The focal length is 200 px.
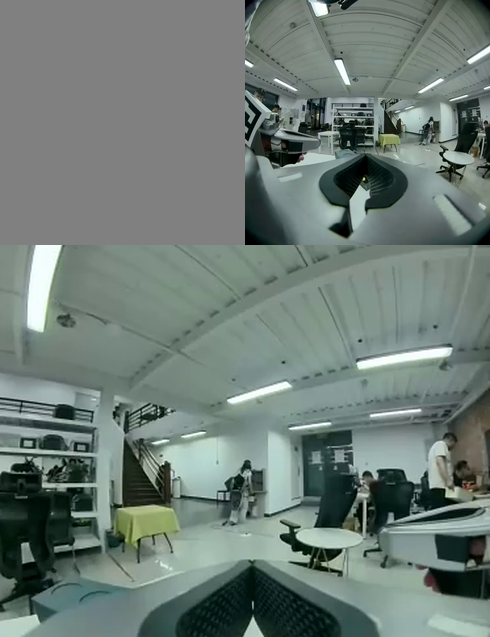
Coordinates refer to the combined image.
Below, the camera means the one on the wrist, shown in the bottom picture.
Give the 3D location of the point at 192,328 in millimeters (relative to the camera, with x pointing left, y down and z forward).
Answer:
(666, -1436, 2363)

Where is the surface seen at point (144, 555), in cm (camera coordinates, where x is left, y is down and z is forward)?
(151.0, 162.8, 245.0)

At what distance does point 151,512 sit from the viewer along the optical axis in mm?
2432

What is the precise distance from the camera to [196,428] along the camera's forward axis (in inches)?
251.74

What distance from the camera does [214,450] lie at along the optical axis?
644.7 cm

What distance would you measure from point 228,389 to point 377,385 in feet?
10.318

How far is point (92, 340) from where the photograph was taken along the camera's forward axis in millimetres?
2260

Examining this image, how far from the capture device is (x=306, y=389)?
377.6 centimetres

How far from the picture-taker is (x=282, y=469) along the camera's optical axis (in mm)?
5823

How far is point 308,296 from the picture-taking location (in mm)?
1849

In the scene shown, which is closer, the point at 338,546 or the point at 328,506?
the point at 338,546

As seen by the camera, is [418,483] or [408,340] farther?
[418,483]

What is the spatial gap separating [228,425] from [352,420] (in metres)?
3.753

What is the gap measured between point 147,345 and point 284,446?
179.15 inches

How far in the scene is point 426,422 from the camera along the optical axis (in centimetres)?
468.7

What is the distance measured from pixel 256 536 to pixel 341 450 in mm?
3773

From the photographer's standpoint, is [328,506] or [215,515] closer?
[328,506]
